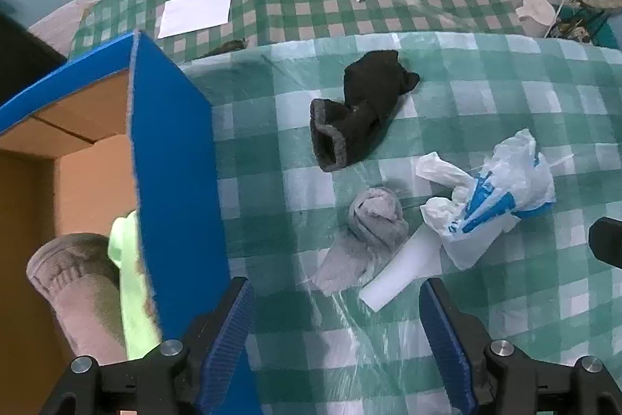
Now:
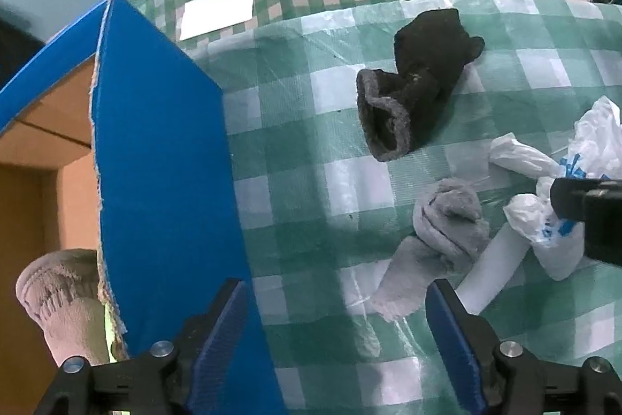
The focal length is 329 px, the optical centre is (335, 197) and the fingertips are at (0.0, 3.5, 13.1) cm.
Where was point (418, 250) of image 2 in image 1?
[351, 241]
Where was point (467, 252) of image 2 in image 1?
[386, 245]
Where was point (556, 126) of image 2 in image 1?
[478, 147]
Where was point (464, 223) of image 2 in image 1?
[385, 222]
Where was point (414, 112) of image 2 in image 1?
[350, 138]
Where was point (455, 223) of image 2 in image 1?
[378, 222]
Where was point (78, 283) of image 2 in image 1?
[86, 261]
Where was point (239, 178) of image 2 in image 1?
[219, 178]
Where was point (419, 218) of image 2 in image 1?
[352, 217]
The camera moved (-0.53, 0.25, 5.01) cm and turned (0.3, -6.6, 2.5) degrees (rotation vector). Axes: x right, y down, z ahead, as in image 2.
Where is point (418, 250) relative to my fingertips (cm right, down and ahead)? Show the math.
Match in image 1: (351, 241)
Lens distortion: too large to triangulate
Depth ~ 15.4 cm
Right of the camera ~ 4.0 cm
Down from the camera ~ 2.6 cm
From the fingertips = (right, down, depth) - fingertips = (4.0, 2.6, 15.4) - (0.0, 3.5, 13.1) = (4.0, -0.9, 2.3) cm
If I closed now, would that point be between the fingertips? no
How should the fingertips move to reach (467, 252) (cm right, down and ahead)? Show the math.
Match in image 1: (386, 245)
Lens distortion: too large to triangulate
Depth ~ 13.9 cm
Right of the camera ~ 6.0 cm
Down from the camera ~ 2.5 cm
From the fingertips = (right, down, depth) - fingertips = (6.0, 2.5, 13.9) - (0.0, 3.5, 13.1) = (6.0, -1.0, 0.8) cm
If I closed now, would that point be between the fingertips? no
